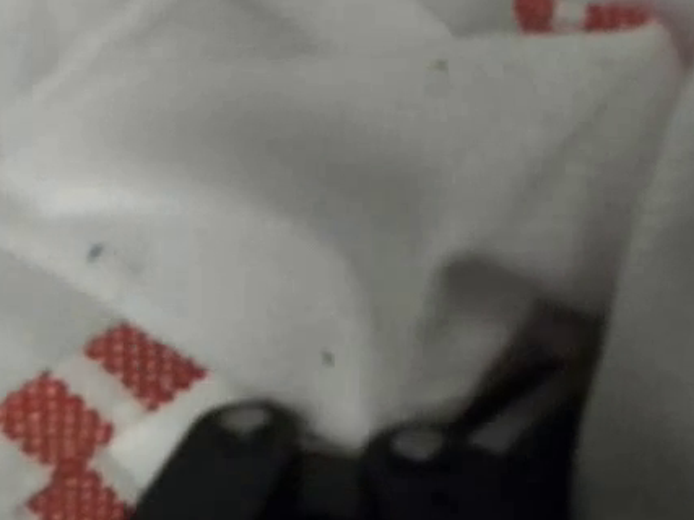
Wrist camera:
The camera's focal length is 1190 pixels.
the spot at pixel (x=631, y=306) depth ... 13.2 cm
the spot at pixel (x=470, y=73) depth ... 14.5 cm
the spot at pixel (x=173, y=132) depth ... 14.8 cm
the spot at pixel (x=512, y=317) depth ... 14.5 cm
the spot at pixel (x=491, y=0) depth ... 16.1 cm
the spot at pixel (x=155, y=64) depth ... 15.2 cm
